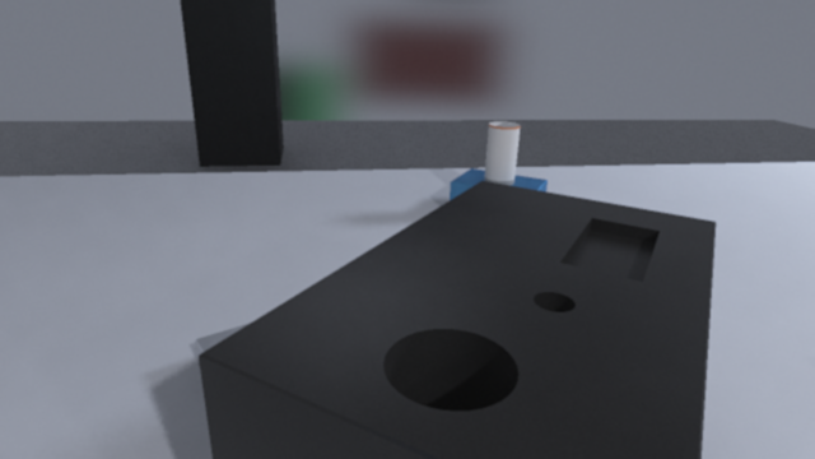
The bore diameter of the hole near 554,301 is 1.0 cm.
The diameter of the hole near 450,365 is 2.5 cm.
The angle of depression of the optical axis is 22°.
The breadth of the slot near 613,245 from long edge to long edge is 2.1 cm.
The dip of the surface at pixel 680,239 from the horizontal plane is 0°.
